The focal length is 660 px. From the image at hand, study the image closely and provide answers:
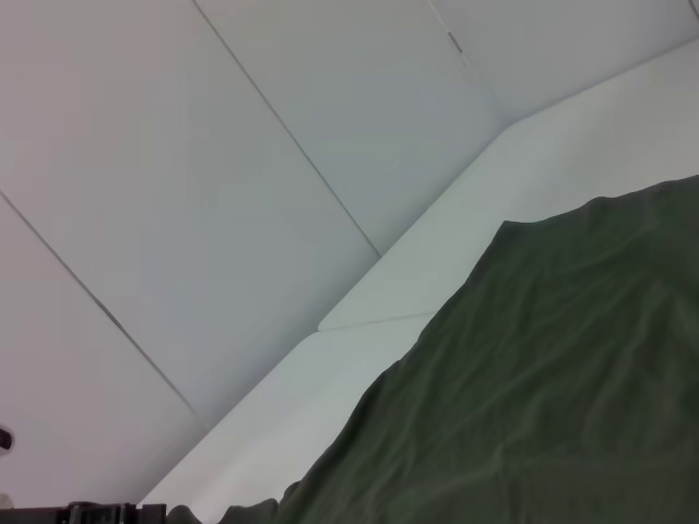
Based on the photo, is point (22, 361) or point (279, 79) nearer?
point (22, 361)

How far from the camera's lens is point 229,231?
3.267 feet

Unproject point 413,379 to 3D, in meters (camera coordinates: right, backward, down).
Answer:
(0.055, -0.624, 0.108)

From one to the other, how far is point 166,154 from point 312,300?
1.031 feet

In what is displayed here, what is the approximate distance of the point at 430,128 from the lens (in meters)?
1.22

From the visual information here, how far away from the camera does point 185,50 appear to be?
0.98 metres

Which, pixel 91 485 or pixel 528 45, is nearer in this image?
pixel 91 485

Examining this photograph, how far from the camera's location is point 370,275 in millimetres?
1042

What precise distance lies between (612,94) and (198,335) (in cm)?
72.1

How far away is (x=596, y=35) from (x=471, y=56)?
0.25 meters

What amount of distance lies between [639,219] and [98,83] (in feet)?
2.34

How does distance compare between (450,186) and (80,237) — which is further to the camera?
(450,186)

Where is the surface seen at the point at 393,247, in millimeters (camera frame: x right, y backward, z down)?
(64, -1101, -30)

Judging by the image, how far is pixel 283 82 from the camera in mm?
1073

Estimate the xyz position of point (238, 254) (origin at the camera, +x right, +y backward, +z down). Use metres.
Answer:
(-0.176, -0.999, -0.015)

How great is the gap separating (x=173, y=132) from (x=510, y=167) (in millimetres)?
517

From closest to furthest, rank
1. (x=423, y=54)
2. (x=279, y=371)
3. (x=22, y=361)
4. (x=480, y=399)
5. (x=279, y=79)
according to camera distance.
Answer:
(x=480, y=399) → (x=22, y=361) → (x=279, y=371) → (x=279, y=79) → (x=423, y=54)

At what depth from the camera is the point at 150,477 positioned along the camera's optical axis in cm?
89.0

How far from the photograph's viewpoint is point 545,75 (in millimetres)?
1175

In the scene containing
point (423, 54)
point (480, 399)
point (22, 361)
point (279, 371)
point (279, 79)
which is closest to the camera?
point (480, 399)

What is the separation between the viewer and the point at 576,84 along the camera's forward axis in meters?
1.15

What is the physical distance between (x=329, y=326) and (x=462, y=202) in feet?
0.98

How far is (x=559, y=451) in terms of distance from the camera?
1.342 feet
